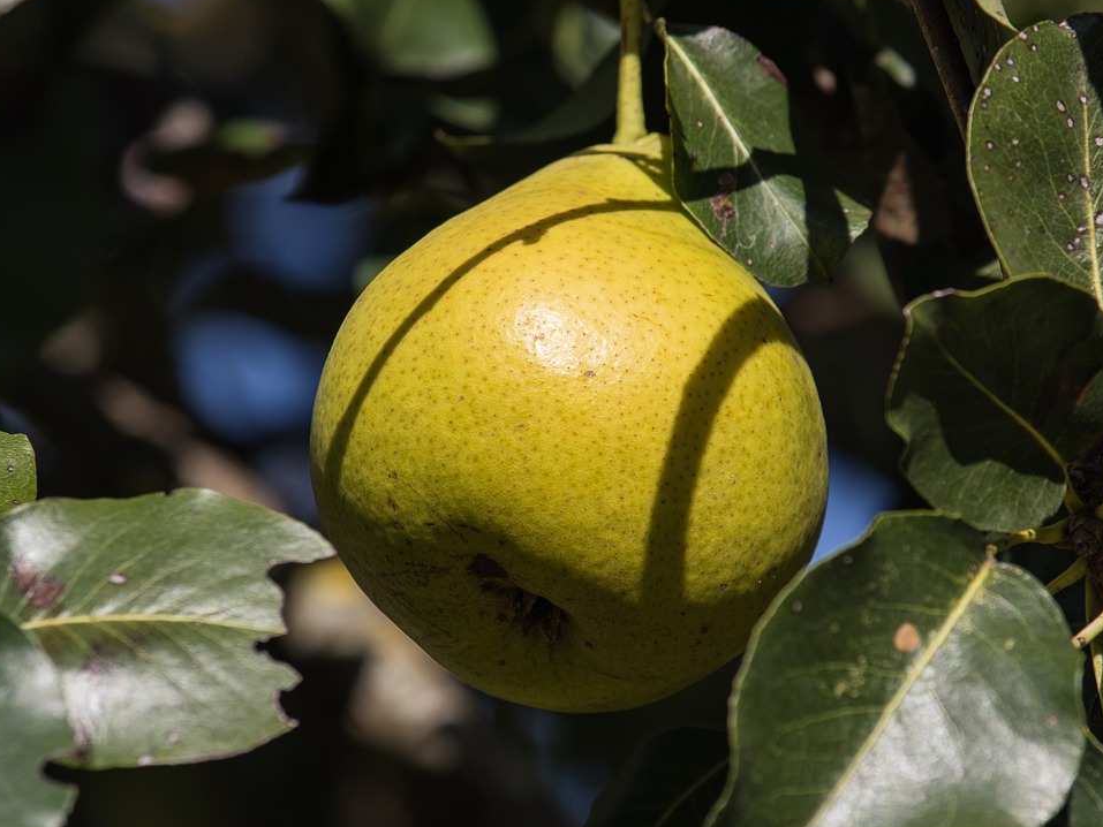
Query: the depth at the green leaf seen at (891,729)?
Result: Depth: 275 mm.
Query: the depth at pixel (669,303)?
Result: Depth: 320 mm.
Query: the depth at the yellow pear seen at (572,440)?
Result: Depth: 306 mm.
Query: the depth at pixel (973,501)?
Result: Depth: 293 mm.
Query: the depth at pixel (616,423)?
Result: Depth: 308 mm.
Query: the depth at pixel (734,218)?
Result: Depth: 345 mm.
